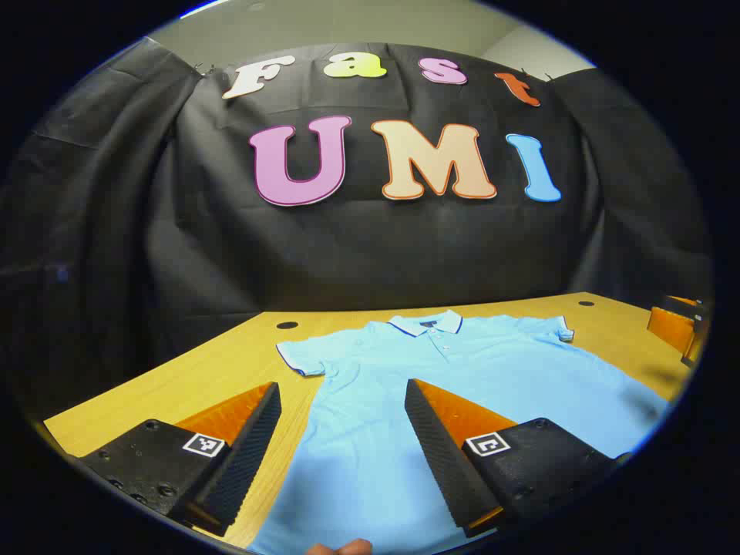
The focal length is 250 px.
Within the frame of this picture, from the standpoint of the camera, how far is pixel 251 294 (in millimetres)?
659

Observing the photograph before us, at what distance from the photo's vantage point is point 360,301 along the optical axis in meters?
0.68

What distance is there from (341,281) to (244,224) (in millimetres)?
332

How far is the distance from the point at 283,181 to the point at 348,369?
563 millimetres

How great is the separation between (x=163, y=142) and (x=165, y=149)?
4.1 cm

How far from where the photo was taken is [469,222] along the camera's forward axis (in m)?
0.63

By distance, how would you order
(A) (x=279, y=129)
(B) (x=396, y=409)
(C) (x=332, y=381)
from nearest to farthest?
(B) (x=396, y=409) → (C) (x=332, y=381) → (A) (x=279, y=129)

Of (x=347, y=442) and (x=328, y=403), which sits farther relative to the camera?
(x=328, y=403)

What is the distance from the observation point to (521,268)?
0.65 metres

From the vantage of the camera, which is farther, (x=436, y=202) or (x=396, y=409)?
(x=436, y=202)

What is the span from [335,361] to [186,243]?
2.063 feet

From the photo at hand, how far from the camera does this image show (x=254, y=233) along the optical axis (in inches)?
24.66

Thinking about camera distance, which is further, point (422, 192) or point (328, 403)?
point (422, 192)

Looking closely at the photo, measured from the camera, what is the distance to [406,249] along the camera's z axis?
644 mm

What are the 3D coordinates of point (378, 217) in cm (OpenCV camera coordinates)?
(2.5, -17.7, 62.8)

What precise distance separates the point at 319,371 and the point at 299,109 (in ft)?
2.60

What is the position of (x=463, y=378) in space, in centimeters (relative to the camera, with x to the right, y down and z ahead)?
(11.7, 13.8, 26.2)

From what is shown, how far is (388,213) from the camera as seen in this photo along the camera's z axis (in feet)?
2.05

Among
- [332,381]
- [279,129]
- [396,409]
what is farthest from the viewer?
[279,129]

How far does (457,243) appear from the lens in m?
0.64

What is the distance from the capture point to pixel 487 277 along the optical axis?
2.155 ft

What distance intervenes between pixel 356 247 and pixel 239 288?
0.37 metres

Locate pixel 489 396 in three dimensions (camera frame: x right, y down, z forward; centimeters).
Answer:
(13.3, 14.4, 21.7)
